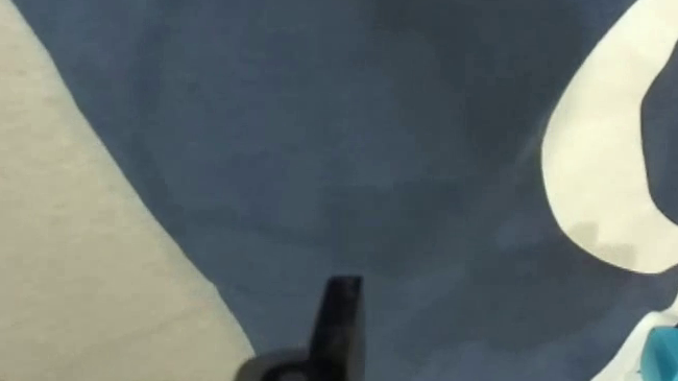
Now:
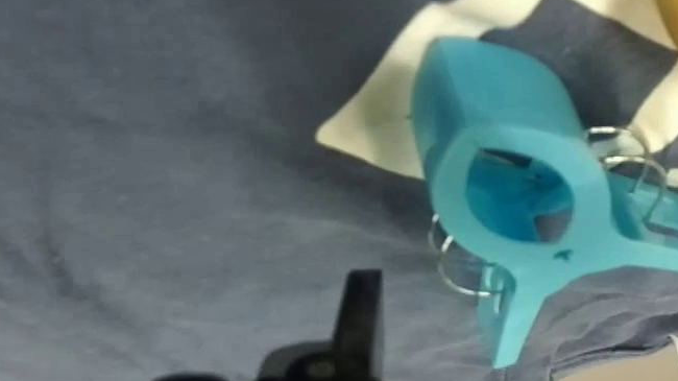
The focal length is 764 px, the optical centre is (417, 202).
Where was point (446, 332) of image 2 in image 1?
out of view
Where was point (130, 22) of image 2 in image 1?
[510, 331]
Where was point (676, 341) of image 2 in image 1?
out of view
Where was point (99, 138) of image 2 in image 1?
out of view
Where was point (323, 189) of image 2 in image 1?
out of view
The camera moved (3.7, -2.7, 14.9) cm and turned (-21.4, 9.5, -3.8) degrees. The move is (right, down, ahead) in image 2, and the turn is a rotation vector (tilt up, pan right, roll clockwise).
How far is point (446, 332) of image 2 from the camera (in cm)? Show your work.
Same point in image 1: out of view, so can't triangulate
Estimated depth ≈ 26.8 cm
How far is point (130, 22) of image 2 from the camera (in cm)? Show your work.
Same point in image 1: (510, 331)
Lens distortion: small
Without the rotation = (510, 331) rotated by (21.4, -9.5, 3.8) degrees = (382, 43)
Parallax in x = 382 - 130 = 252 px
Pixels from centre = 382 - 417 = -35 px
Depth = (focal length * move right - pixels from centre * move ahead) / parallax = (764 * 3.7 - (-35) * 14.9) / 252 = (2826.8 - (-521.5)) / 252 = 3348.3 / 252 = 13.3 cm
